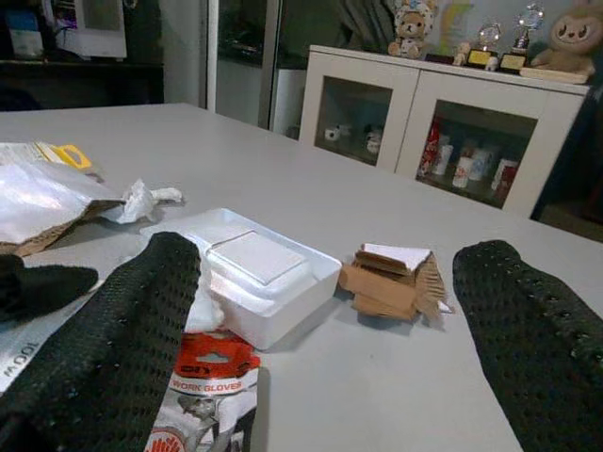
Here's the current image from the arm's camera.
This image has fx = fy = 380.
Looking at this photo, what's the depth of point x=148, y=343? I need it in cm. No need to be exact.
7 cm
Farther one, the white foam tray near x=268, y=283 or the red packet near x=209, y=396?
the white foam tray
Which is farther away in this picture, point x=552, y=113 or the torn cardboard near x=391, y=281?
point x=552, y=113
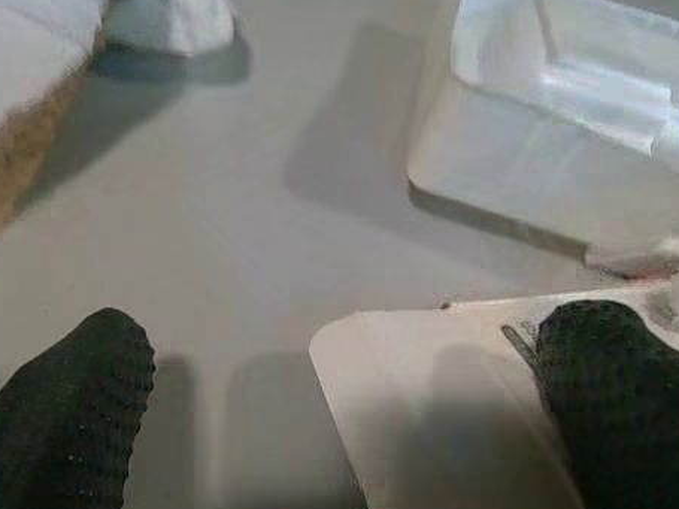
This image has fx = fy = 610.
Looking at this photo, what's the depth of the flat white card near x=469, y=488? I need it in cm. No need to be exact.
9 cm
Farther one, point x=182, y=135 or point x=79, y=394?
point x=182, y=135
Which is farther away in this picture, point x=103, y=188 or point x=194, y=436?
point x=103, y=188
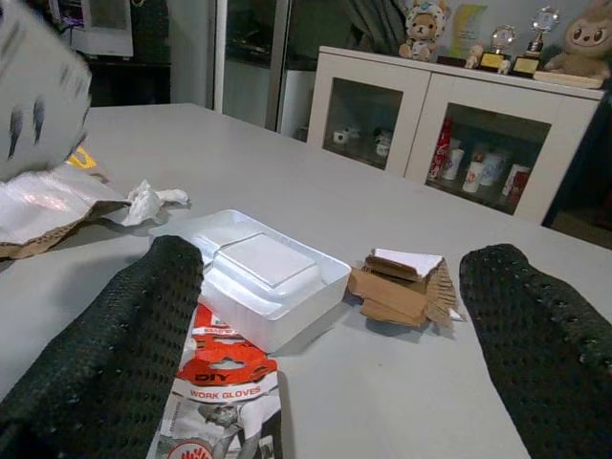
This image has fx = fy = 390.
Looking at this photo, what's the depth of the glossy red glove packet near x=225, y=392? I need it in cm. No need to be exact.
23 cm
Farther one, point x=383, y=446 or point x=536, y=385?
point x=383, y=446
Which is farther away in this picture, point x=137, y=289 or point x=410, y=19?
point x=410, y=19
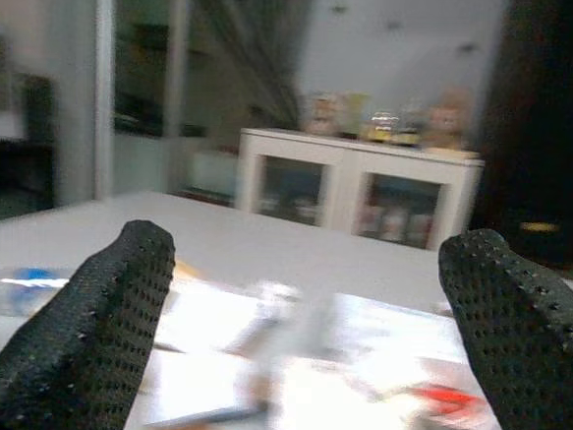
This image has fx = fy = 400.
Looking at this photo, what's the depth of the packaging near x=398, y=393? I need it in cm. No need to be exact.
32 cm
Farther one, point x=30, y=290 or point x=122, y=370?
point x=30, y=290
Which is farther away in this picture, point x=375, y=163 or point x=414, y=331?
point x=375, y=163
